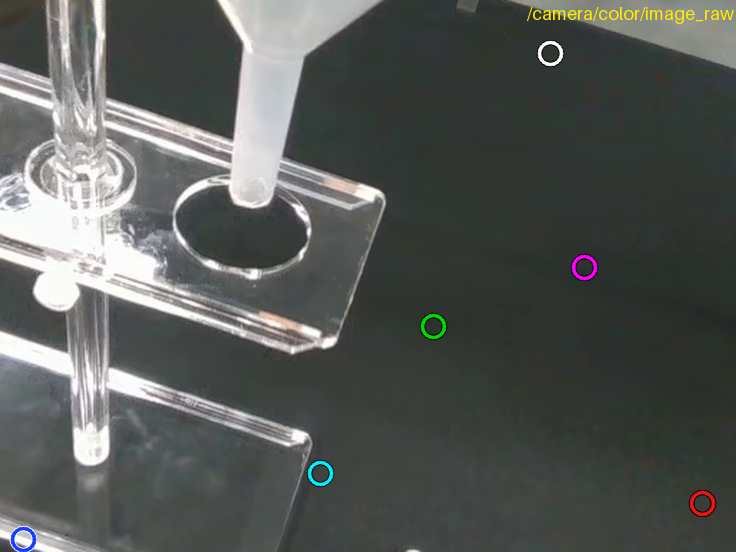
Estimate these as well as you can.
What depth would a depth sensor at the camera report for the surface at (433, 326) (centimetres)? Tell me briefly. 53.1 cm from the camera.
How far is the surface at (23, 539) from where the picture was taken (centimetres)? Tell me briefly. I'd estimate 39.2 cm.
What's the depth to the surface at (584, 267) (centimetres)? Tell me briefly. I'd say 59.6 cm.
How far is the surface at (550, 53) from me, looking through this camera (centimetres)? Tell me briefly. I'd estimate 77.2 cm.
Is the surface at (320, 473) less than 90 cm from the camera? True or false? true
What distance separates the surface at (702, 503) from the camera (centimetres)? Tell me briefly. Close to 48.7 cm.
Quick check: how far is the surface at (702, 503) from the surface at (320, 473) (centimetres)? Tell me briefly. They're about 21.3 cm apart.
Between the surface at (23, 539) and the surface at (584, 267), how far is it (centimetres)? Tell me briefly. Straight line: 38.4 cm.
